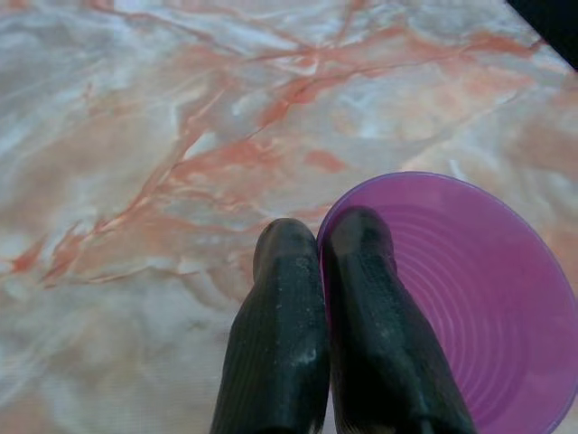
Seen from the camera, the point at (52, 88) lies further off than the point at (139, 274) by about 83 mm.
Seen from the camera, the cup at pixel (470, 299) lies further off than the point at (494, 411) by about 21 mm.
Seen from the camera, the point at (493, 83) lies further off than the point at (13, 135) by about 80 mm.
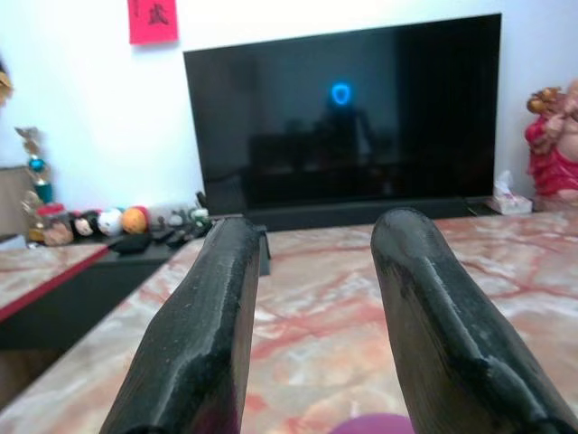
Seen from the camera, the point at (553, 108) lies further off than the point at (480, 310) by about 1129 mm.
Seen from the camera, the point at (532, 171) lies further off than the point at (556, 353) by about 906 mm.
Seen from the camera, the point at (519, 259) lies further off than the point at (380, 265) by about 457 mm.
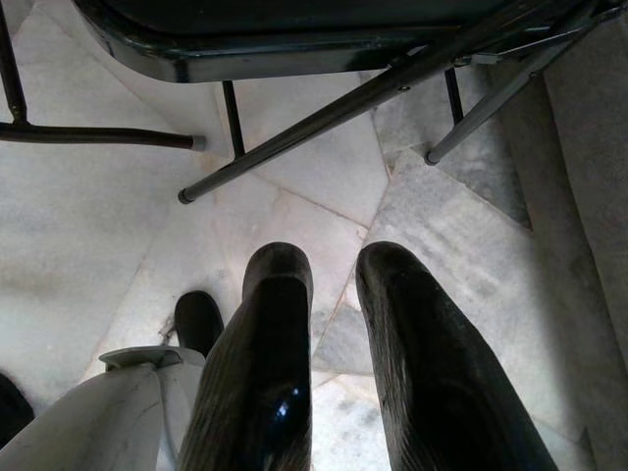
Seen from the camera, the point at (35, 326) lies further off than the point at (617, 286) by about 111 mm.
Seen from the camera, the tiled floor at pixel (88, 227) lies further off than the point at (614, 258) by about 135 mm.
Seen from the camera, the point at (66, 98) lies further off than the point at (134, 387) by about 363 mm.
